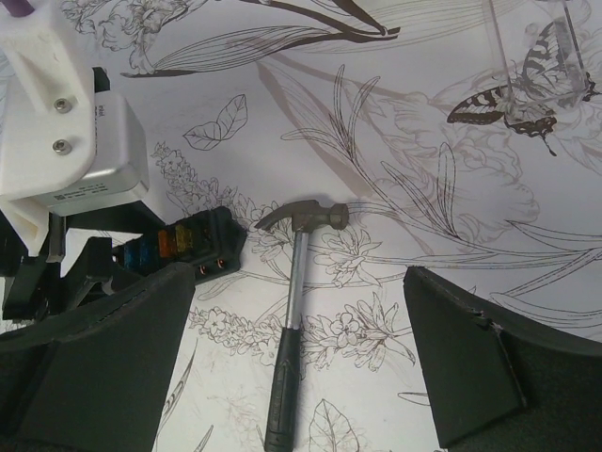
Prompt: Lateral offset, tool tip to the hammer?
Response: 8 mm to the right.

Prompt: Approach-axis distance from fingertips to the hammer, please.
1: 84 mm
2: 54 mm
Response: 1

